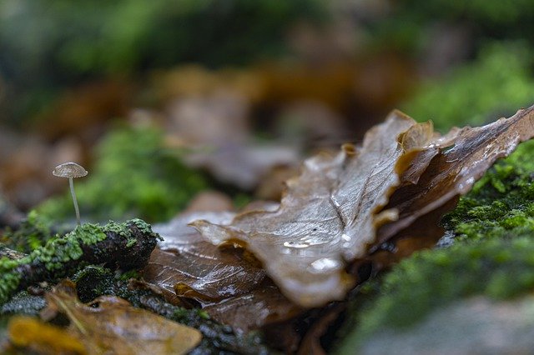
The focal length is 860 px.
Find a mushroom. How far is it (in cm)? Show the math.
Position in the image: (70, 174)
Edges: (67, 162), (79, 224)
Span in the image = sqrt((79 - 67)^2 + (224 - 162)^2) = 63 px
True span: about 1.6 cm
Distance = focal length * true span / span in the image = 860 * 1.6 / 63 = 21.8 cm
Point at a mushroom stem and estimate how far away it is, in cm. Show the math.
Position in the image: (74, 200)
Edges: (69, 177), (79, 224)
Span in the image = sqrt((79 - 69)^2 + (224 - 177)^2) = 48 px
True span: about 1.2 cm
Distance = focal length * true span / span in the image = 860 * 1.2 / 48 = 21.5 cm
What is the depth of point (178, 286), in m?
0.215
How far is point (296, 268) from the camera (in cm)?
19.5
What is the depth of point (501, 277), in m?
0.176
